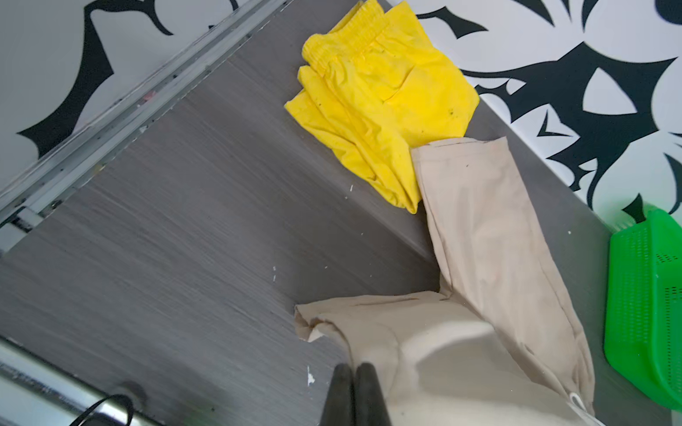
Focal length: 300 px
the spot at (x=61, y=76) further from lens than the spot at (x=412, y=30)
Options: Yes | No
No
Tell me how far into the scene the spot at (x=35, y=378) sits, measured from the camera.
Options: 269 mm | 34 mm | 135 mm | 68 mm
269 mm
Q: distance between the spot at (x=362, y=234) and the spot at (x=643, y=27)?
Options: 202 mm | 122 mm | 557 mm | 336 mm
557 mm
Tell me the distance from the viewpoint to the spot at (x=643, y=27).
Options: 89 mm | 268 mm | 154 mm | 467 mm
467 mm
